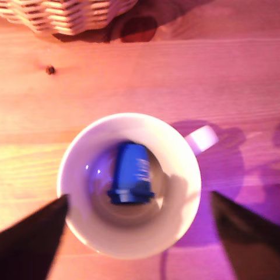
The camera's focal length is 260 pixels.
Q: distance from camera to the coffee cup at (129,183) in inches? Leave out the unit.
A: 7.4
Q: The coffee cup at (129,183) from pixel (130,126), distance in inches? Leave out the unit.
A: 1.7
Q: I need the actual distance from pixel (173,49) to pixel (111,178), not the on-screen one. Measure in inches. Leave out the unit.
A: 5.3
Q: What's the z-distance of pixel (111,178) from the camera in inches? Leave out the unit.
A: 8.7
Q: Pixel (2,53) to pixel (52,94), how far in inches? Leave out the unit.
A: 2.5
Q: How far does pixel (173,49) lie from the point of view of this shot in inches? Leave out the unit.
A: 10.1
